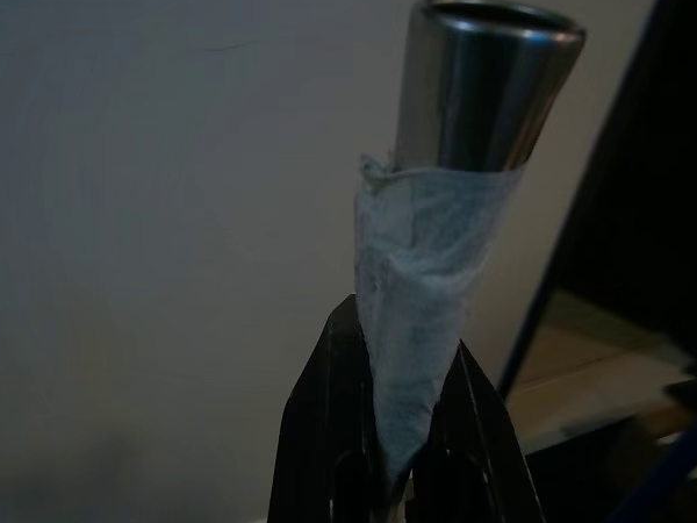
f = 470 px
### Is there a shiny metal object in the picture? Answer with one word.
Yes

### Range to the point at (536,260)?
About 57.7 centimeters.

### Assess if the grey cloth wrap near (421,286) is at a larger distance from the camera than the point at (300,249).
No.

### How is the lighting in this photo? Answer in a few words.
Dim, with deep shadows

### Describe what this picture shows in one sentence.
A dark gripper holds a flared, shiny metal object with its lower part wrapped in pale cloth-like material, in front of a plain wall.

